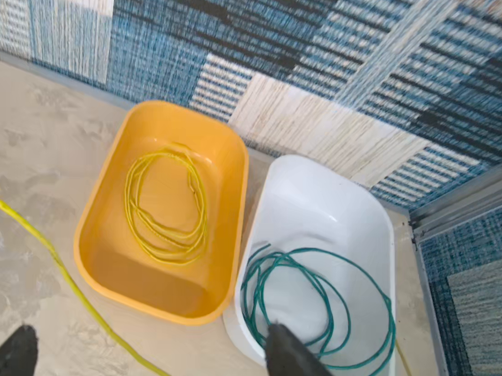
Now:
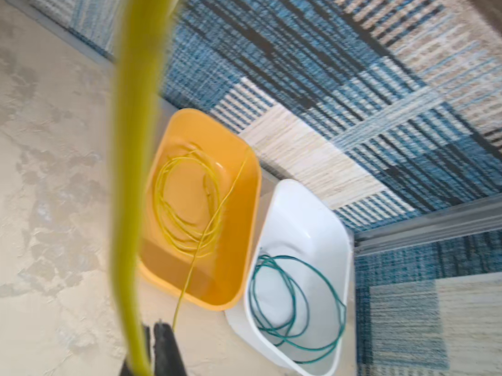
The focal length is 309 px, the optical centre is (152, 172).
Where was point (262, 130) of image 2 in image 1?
[252, 110]
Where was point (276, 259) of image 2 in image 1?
[293, 255]
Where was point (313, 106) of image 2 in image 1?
[297, 64]
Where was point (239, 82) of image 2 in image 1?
[206, 61]
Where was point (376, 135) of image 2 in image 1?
[387, 76]
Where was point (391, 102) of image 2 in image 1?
[389, 28]
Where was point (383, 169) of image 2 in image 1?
[414, 118]
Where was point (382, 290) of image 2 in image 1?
[465, 277]
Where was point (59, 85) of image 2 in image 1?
[17, 110]
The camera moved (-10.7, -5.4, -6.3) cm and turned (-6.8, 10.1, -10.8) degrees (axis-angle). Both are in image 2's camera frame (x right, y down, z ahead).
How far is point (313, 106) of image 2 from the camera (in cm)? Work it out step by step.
Match in image 1: (297, 64)
Lens distortion: small, but non-square pixels can throw off triangulation
Depth by eye ≈ 47.8 cm
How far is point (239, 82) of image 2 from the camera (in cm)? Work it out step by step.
Match in image 1: (206, 61)
Lens distortion: small, but non-square pixels can throw off triangulation
Depth by eye ≈ 48.9 cm
